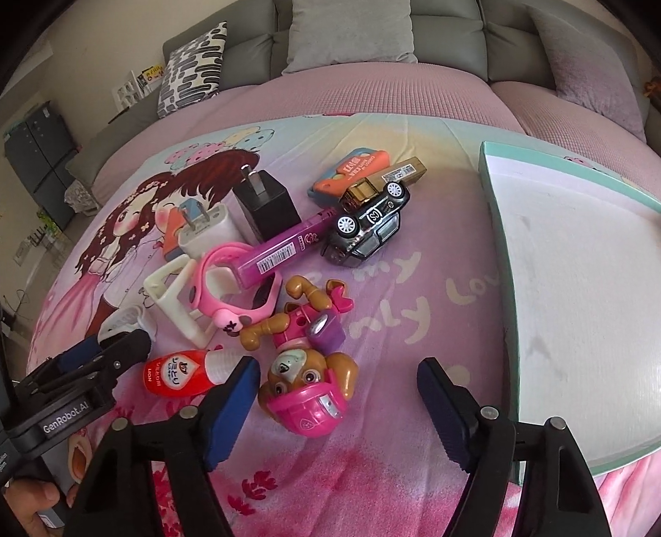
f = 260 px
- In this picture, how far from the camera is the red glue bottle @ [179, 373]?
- 12.1 cm
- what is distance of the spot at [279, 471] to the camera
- 9.8 cm
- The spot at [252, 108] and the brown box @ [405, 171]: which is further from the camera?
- The spot at [252, 108]
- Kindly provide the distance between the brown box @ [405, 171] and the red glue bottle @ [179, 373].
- 20.2 cm
